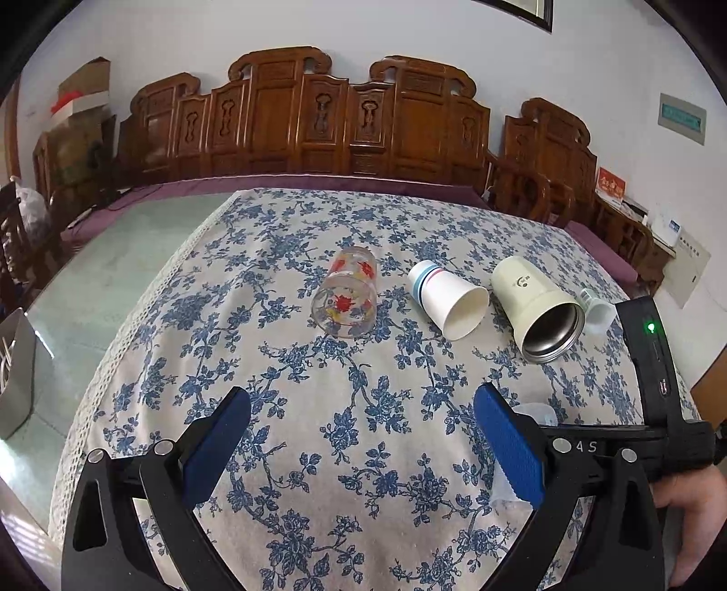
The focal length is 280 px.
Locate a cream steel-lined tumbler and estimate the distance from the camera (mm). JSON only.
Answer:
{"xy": [539, 309], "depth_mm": 250}

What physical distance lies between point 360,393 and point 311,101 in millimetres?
1325

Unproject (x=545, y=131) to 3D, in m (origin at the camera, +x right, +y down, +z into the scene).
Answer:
(0.985, -0.961, 1.039)

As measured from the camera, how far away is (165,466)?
5.5 cm

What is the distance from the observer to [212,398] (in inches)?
8.72

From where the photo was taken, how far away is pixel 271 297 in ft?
1.103

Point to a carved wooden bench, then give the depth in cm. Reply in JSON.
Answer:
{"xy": [317, 122], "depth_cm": 107.9}

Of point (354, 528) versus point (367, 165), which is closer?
point (354, 528)

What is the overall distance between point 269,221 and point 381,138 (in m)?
0.919

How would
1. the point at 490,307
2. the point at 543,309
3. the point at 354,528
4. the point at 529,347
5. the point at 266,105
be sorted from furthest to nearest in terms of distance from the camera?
the point at 266,105 > the point at 490,307 > the point at 529,347 > the point at 543,309 > the point at 354,528

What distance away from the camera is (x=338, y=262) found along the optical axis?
0.312 metres

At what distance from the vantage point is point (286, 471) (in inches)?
7.26

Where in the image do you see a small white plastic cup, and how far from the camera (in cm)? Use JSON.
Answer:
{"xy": [598, 309], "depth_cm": 32.0}

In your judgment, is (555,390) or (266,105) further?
(266,105)

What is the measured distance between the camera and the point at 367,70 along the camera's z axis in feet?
3.185

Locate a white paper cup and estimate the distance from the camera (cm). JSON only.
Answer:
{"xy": [447, 298], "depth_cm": 27.8}

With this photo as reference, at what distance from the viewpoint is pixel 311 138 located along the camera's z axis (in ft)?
3.652

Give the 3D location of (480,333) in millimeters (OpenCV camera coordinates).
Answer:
(145, 30, 320)

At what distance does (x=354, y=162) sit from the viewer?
117.0 cm

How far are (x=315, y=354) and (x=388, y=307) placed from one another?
0.367 ft

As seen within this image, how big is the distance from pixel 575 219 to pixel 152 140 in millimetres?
2498
